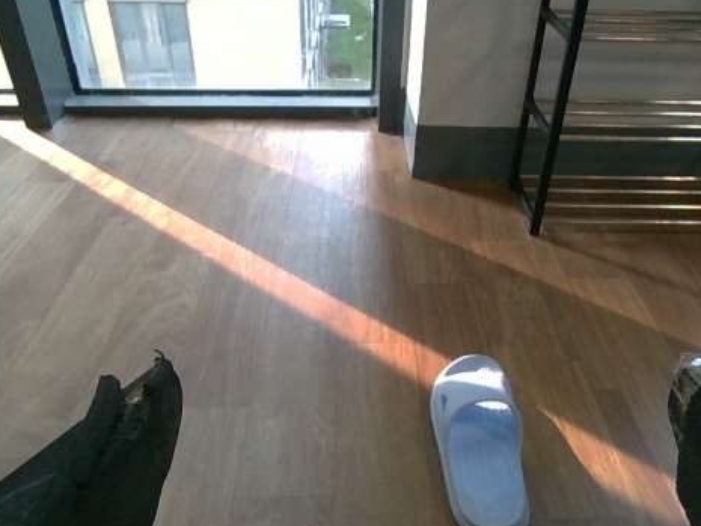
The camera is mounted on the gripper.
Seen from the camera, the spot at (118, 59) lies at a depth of 1.55 meters.
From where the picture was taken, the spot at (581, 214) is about 1.11 meters away.
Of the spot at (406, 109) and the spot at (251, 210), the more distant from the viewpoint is the spot at (406, 109).
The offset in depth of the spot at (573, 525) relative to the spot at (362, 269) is -0.36 meters.
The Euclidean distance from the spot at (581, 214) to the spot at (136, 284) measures 0.79 meters.
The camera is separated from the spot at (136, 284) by 0.94 meters.
